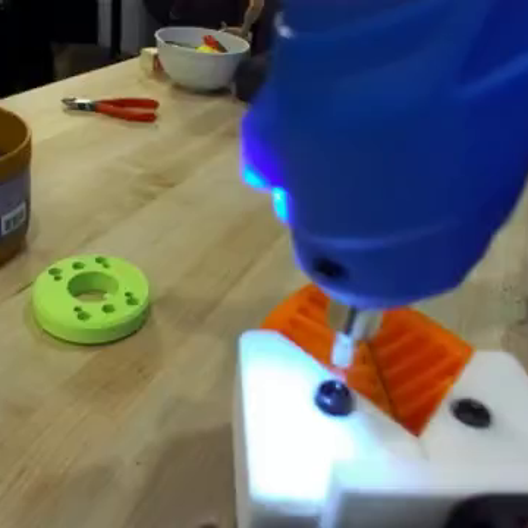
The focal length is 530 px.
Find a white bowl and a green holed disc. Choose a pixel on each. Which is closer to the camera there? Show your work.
White bowl: pixel (200, 71), depth ≈ 82.0 cm
Green holed disc: pixel (90, 288), depth ≈ 42.4 cm
Comparison: 42.4 < 82.0
Answer: green holed disc
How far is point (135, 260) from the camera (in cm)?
47.5
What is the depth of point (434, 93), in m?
0.068
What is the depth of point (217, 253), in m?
0.500
